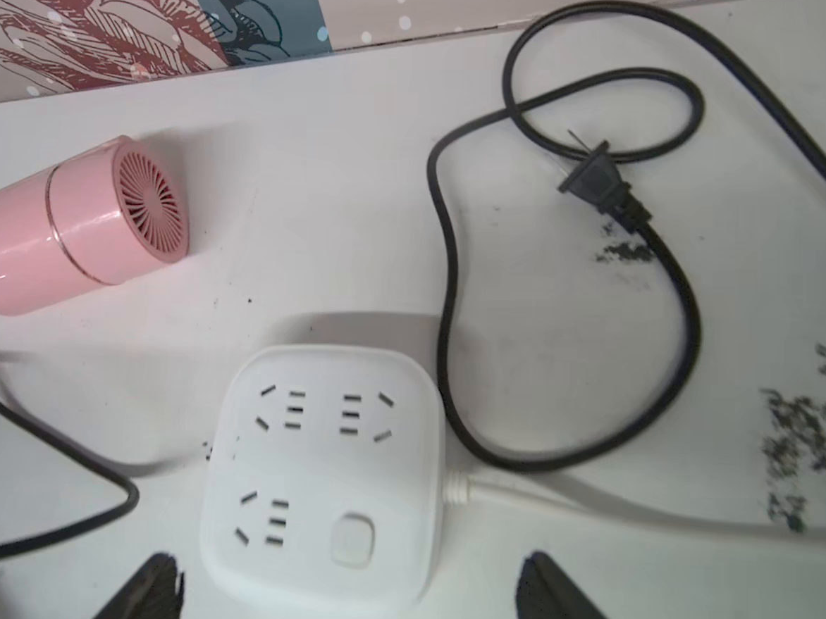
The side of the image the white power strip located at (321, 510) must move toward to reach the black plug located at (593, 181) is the right.
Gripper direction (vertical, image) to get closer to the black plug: up.
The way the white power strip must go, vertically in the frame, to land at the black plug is up.
